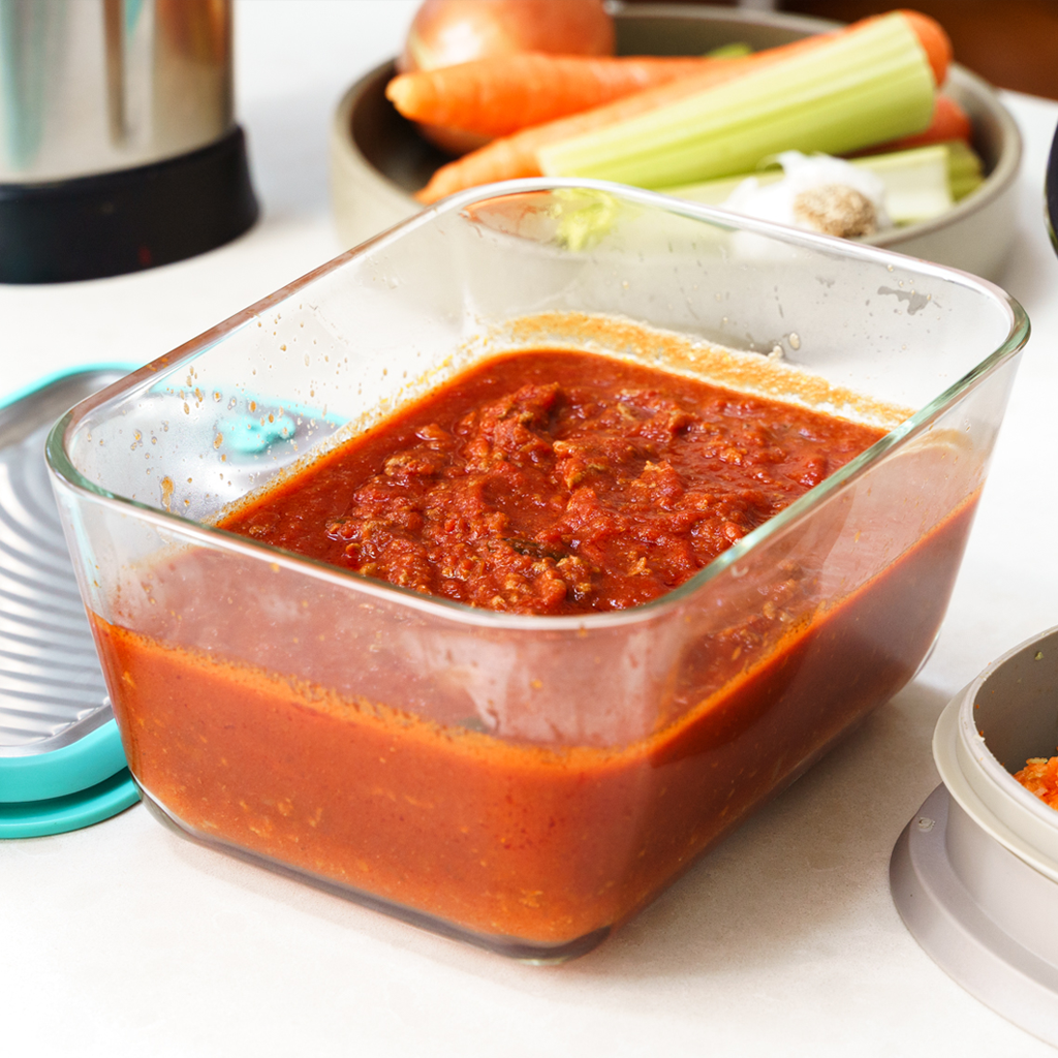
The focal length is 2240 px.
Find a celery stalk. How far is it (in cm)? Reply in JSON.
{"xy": [766, 114], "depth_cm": 81.8}
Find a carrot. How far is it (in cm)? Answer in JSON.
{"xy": [635, 104], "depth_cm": 84.4}
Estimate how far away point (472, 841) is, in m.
0.434
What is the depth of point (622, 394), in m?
0.578
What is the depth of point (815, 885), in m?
0.490
